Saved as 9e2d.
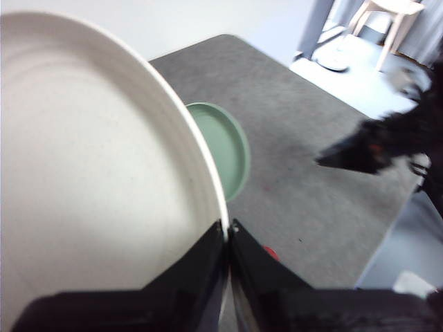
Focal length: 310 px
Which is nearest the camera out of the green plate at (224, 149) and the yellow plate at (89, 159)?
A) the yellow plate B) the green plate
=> A
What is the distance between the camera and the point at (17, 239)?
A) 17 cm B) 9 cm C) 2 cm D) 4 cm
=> A
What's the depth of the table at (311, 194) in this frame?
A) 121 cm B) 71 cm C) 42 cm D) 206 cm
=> B
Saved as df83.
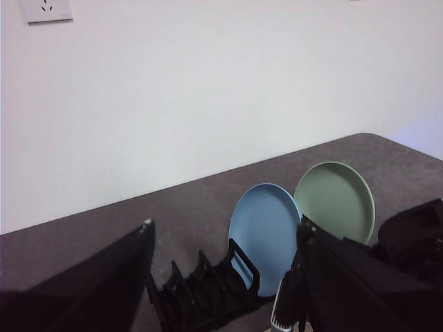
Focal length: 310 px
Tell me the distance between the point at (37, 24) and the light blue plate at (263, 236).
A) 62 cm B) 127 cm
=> A
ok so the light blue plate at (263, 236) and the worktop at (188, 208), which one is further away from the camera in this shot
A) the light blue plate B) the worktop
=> B
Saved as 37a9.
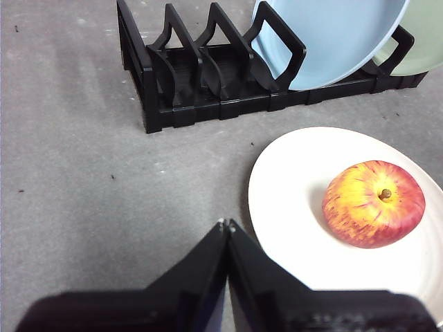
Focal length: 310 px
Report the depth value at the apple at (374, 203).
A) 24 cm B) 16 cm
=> A
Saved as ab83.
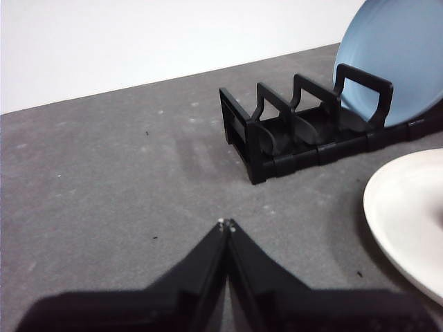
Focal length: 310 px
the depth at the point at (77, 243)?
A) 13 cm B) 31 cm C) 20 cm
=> B
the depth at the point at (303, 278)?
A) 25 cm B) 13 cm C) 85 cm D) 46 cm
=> A
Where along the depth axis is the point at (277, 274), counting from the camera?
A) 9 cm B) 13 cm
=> A
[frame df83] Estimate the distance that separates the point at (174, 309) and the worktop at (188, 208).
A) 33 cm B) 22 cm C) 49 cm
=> A
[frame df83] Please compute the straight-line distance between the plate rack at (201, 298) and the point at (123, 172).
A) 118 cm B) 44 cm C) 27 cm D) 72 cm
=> B
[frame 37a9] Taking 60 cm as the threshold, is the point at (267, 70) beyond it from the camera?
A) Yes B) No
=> B
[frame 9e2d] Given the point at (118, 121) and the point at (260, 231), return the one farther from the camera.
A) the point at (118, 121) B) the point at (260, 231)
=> B
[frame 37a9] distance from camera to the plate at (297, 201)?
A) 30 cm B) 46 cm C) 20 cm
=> A
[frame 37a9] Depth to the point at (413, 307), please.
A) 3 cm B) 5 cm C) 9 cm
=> B
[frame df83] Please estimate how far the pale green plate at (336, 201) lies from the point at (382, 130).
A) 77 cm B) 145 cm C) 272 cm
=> A
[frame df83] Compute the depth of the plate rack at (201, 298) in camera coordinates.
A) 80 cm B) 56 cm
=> B
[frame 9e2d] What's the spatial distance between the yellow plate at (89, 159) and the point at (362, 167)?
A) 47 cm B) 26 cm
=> A
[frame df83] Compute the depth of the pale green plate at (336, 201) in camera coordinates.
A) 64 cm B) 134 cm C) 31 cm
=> A
